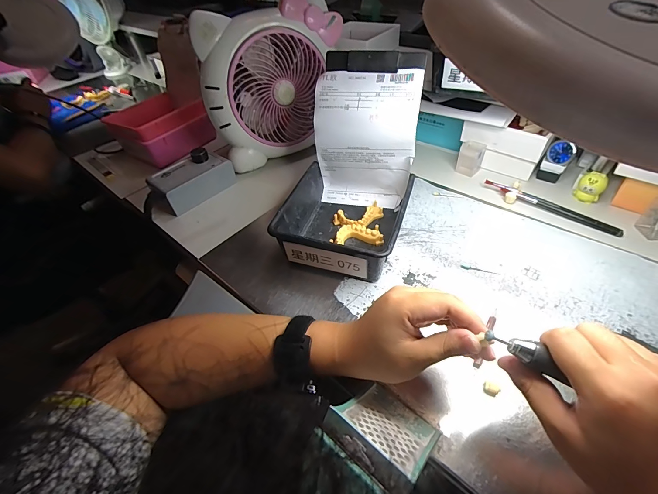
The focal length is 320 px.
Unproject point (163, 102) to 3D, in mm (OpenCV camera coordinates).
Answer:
(-376, -329, 720)

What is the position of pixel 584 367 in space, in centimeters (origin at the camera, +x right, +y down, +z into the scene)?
(16.2, 7.6, 20.0)

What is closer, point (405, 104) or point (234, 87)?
point (405, 104)

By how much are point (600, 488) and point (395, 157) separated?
1.299 feet

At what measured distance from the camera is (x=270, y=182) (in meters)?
0.612

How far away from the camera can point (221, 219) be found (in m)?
0.540

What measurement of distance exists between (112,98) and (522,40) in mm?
1255

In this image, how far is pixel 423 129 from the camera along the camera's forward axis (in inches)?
25.61

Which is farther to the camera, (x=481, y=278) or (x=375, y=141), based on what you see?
(x=375, y=141)

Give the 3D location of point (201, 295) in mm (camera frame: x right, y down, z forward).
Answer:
(-183, 69, 454)

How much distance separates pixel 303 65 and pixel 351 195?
267mm

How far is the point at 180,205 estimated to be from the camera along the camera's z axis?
21.72 inches

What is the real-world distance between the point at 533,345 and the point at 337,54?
0.426m

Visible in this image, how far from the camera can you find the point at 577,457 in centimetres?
20.3

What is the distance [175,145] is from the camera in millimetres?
653

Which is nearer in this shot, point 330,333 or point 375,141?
point 330,333

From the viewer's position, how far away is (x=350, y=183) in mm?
530

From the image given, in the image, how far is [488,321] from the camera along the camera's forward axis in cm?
36.4

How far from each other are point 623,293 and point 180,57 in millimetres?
935

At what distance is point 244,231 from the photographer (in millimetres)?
514

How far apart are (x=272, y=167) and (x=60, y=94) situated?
0.964 metres

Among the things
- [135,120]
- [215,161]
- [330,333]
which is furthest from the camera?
[135,120]

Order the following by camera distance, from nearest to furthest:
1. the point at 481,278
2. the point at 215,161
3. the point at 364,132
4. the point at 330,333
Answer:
the point at 330,333
the point at 481,278
the point at 364,132
the point at 215,161
